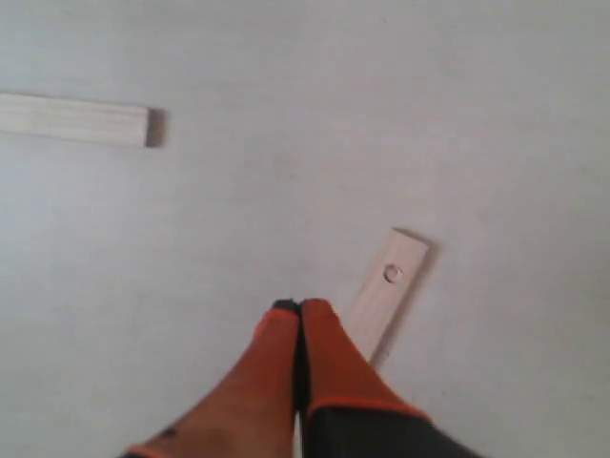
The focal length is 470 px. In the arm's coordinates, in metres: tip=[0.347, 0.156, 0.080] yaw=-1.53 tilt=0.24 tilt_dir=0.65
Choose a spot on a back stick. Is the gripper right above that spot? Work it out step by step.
Back stick: at (75, 118)
Spot straight below the gripper: (327, 249)
Error right in the picture ≈ -0.115 m
Error up in the picture ≈ 0.055 m
Picture right, in the arm's axes = (cos(yaw), sin(yaw)) = (cos(-1.53), sin(-1.53)) = (0.041, -0.999)
Picture up, in the arm's axes = (-sin(yaw), cos(yaw)) = (0.999, 0.041)
Move = error right × picture right + error up × picture up = -0.115 × (0.041, -0.999) + 0.055 × (0.999, 0.041) = (0.050, 0.117) m
Goal = tip + move = (0.347, 0.156) + (0.050, 0.117) = (0.397, 0.273) m
Length of the move = √(0.050² + 0.117²) = 0.127 m
Lined up (within 0.02 m)? 0.127 ≥ 0.02, so no
